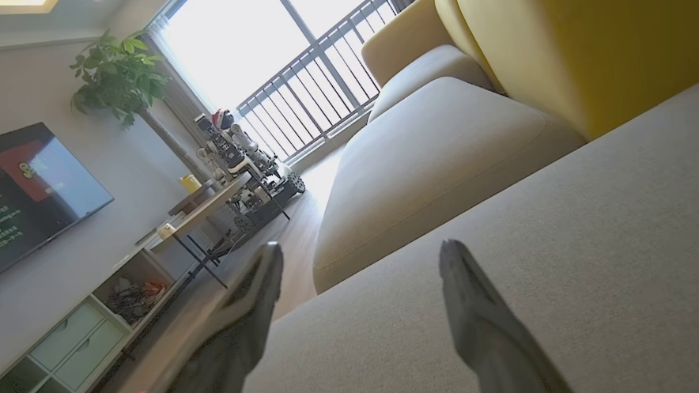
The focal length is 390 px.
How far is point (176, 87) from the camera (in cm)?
354.2
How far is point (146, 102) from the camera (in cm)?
293.9
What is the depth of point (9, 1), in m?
2.346
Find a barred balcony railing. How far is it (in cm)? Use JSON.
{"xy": [320, 92], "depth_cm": 357.4}
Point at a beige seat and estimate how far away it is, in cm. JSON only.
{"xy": [458, 141], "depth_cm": 78.8}
